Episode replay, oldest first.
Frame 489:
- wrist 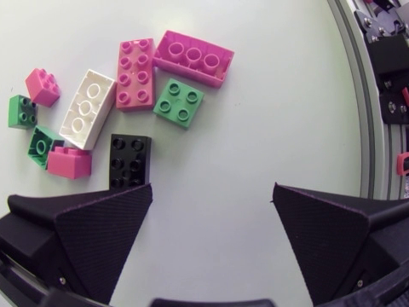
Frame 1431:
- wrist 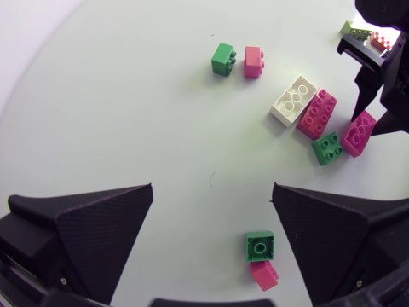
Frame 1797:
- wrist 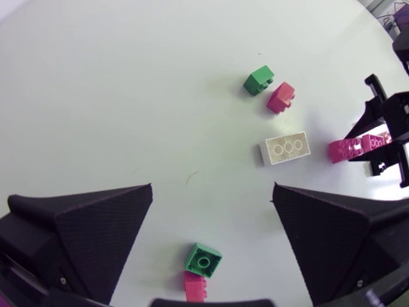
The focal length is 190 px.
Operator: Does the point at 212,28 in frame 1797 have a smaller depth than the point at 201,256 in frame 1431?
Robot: No
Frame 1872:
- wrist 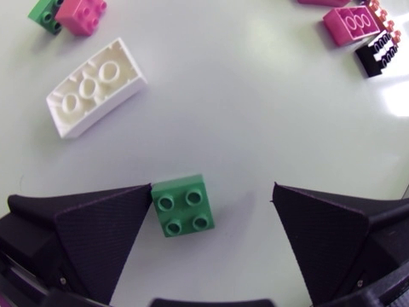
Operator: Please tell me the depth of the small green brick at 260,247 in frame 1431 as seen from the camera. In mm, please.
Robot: 196
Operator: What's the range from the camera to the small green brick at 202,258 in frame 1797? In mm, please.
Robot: 188
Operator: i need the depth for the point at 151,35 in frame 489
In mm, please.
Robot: 162
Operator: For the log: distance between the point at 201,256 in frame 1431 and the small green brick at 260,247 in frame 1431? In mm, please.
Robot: 72
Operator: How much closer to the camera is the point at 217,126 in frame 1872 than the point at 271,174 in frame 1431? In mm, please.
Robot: 98
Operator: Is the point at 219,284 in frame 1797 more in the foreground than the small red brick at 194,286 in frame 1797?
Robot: No
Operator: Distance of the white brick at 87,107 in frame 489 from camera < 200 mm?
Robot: Yes
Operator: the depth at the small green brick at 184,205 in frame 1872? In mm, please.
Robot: 106
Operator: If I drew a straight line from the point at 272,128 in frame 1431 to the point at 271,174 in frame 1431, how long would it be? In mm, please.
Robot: 56
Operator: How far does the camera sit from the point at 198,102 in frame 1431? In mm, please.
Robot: 245
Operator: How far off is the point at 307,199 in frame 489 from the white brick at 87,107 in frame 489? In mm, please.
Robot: 169
